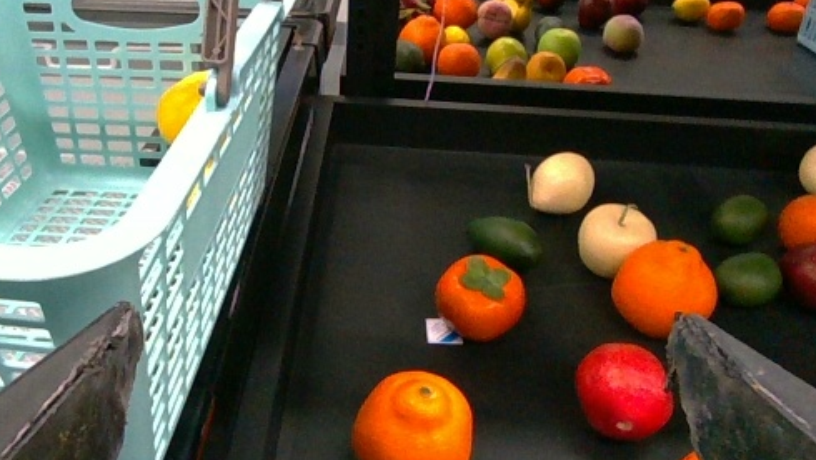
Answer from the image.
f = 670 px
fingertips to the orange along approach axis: 245 mm.
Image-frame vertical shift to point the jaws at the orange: Down.
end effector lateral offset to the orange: Right: 39 mm.
